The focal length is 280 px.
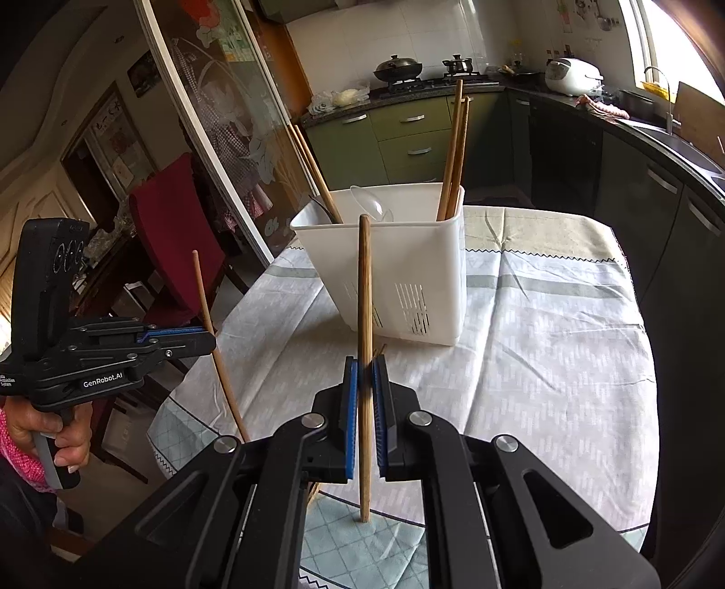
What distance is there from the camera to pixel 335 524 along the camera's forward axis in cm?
19.0

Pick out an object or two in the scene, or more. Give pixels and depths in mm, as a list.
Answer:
- lighter chopstick (364, 290): 130 mm
- red chair (172, 236): 884 mm
- white utensil holder (399, 263): 216 mm

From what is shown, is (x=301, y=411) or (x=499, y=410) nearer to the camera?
(x=499, y=410)

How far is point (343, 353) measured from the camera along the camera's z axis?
32.4 cm

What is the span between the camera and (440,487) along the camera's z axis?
0.174 ft

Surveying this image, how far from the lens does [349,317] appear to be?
317 millimetres

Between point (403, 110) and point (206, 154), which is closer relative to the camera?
point (206, 154)

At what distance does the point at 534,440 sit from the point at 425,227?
0.679ft

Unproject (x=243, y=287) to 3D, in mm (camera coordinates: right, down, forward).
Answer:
(-643, -65, 1446)

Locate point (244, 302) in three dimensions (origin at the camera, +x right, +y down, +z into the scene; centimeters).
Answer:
(-20.0, 0.5, 45.5)

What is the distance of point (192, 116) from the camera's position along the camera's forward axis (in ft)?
1.916

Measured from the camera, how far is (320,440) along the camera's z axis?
76 millimetres

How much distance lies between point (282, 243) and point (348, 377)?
1.113 m

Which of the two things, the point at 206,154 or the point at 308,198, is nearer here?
the point at 206,154

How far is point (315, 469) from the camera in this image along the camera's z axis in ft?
0.217

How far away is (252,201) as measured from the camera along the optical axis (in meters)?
0.947

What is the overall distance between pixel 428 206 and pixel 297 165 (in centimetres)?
140.7

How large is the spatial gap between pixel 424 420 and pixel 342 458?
27 millimetres
